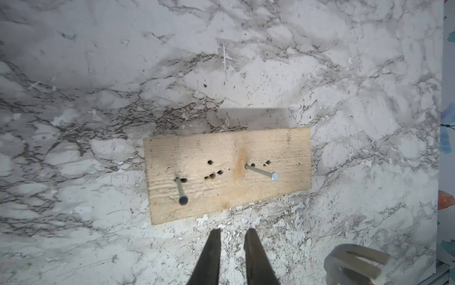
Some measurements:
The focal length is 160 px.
1. How close are the fingertips to the nail @ (x=247, y=166), distance-wise? Roughly is fine.
Distance is 9 cm.
2. How close are the fingertips to the pale wooden board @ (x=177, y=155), distance-wise? Roughly is fine.
Distance is 9 cm.
